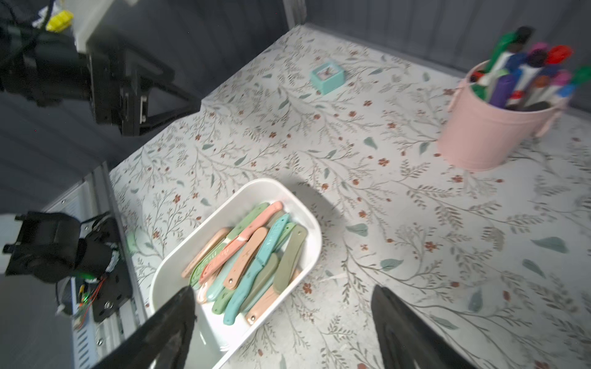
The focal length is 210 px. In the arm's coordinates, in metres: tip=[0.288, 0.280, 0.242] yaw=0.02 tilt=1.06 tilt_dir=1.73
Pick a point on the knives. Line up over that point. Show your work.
Knives: pixel (247, 257)
Spot straight below the gripper: (328, 317)
Offset right in the image ≈ -0.114 m
Offset up in the image ≈ 0.073 m
Image right, in the arm's axes = (cos(yaw), sin(yaw)) = (cos(0.02), sin(0.02)) = (1.000, 0.020)
Image up, in the arm's axes = (-sin(yaw), cos(yaw)) = (-0.020, 1.000)
Move = offset right * image right + offset up * image up = -0.114 * (1.000, 0.020) + 0.073 * (-0.020, 1.000) = (-0.115, 0.071) m
Goal = tip + move = (0.288, 0.280) + (-0.115, 0.071) = (0.173, 0.351) m
Distance to move = sqrt((-0.115)^2 + 0.071^2) = 0.135 m
Lined up to begin with (within 0.02 m)? 0.135 >= 0.02, so no
